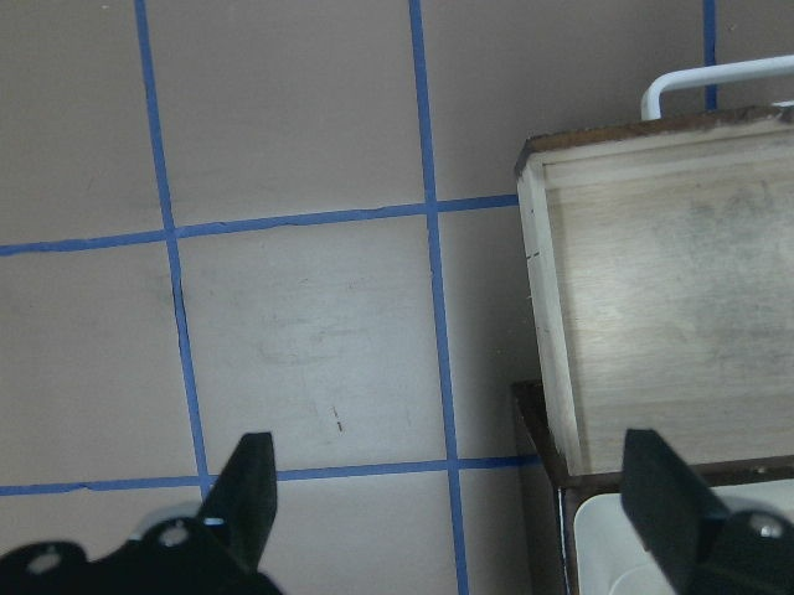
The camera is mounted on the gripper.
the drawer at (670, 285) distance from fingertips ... 0.287 metres
